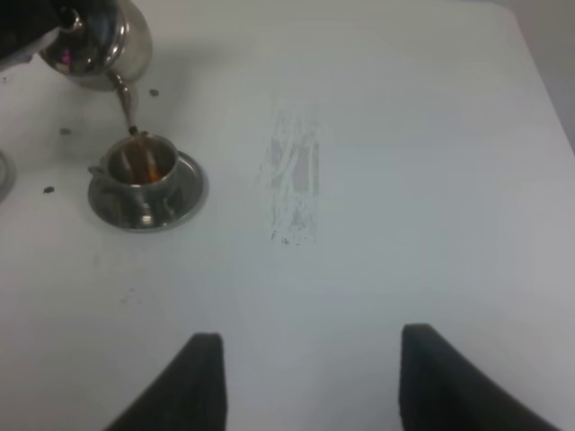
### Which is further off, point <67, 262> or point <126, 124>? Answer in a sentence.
As for point <67, 262> and point <126, 124>, the farther away is point <126, 124>.

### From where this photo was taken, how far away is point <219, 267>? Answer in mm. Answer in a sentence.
From the viewpoint of this photo, point <219, 267> is 437 mm away.

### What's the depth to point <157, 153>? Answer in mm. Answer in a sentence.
The distance between the lens and point <157, 153> is 461 mm.

